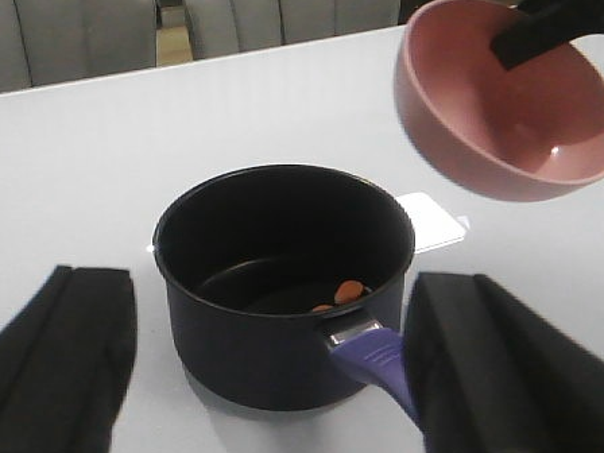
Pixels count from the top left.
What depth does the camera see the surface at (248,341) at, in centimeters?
38.2 cm.
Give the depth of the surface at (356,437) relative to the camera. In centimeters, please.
41.0 cm.
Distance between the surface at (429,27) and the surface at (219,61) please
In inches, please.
22.4 in.
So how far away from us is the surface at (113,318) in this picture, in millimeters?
99 mm.
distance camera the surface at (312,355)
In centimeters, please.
38.6 cm.
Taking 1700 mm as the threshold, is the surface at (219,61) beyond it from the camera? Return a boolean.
False
